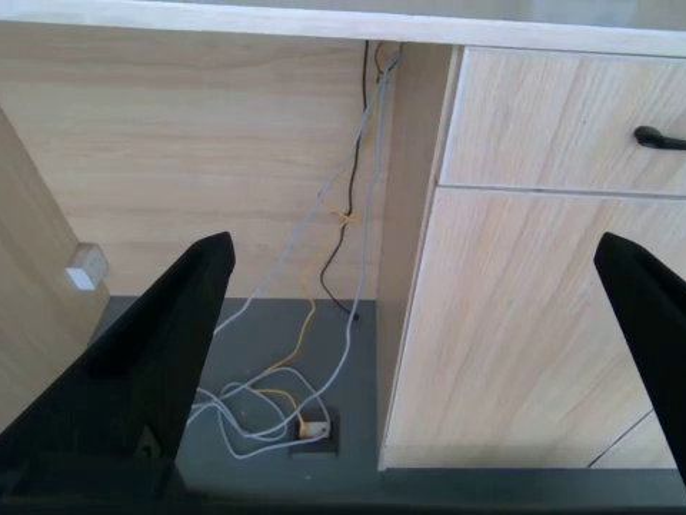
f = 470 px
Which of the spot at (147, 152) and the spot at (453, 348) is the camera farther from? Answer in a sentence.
The spot at (147, 152) is more distant.

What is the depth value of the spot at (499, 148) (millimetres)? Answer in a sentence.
I'd estimate 397 mm.

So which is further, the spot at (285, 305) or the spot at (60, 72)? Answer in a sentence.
The spot at (285, 305) is the more distant one.

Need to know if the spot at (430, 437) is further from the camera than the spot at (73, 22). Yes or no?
Yes

